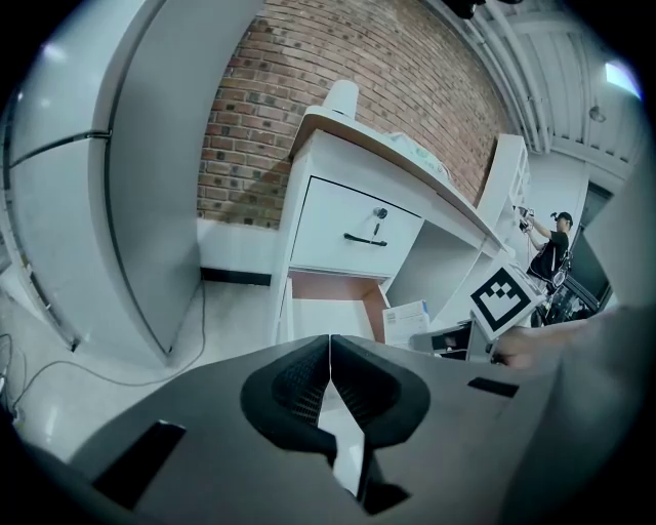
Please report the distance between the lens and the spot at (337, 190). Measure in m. The camera is 0.284m from the spot at (337, 190).
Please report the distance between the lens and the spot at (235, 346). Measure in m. The camera is 0.581m from the spot at (235, 346).
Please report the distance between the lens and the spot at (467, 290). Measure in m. The camera is 0.883m from the spot at (467, 290).
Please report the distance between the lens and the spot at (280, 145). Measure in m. The camera is 0.638m from the spot at (280, 145).
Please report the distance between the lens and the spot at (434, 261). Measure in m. The camera is 0.869m from the spot at (434, 261).
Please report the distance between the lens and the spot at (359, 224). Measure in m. The camera is 0.335m from the spot at (359, 224).
